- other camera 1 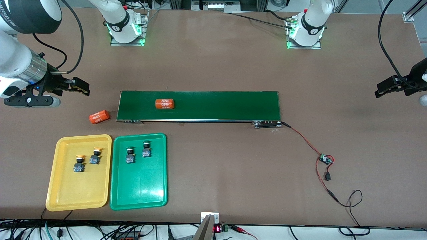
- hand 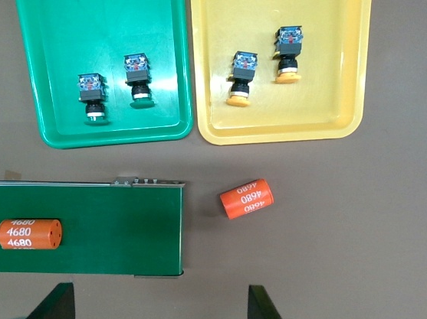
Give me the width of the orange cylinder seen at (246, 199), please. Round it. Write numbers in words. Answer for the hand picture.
five centimetres
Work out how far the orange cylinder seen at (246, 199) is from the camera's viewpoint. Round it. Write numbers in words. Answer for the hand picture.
forty-nine centimetres
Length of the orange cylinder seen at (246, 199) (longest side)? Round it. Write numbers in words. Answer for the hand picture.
eight centimetres
